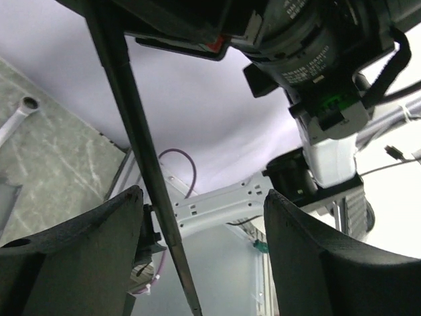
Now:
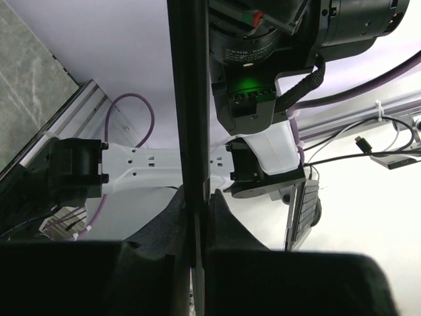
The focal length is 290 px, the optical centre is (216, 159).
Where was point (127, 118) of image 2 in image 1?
[170, 169]
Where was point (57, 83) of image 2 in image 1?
[107, 156]
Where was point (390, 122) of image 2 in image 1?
[420, 120]
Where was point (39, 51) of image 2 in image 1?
[89, 133]
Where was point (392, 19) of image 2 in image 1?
moved
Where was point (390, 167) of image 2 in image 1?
out of view
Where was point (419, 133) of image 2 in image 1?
out of view
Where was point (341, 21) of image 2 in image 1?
moved
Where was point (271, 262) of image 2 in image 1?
on the gripper
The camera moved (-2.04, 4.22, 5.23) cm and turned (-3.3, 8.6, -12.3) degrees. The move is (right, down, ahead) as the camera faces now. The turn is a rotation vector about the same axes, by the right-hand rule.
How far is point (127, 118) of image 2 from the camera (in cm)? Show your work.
Same point in image 1: (170, 169)
Lens distortion: small
With the camera's turn undone = (170, 169) rotated by (3.3, -8.6, 12.3) degrees = (125, 137)
Parallax in y = 137 - 118 = 19 px
Pixels from centre = 137 - 159 = -22 px
Depth = (focal length * move down - pixels from centre * move ahead) / parallax = (290 * 4.22 - (-22) * 5.23) / 19 = (1223.8 - (-115.06)) / 19 = 1338.86 / 19 = 70.5 cm
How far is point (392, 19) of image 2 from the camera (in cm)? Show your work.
Same point in image 1: it moved, so can't triangulate
Depth by eye: about 18.0 cm
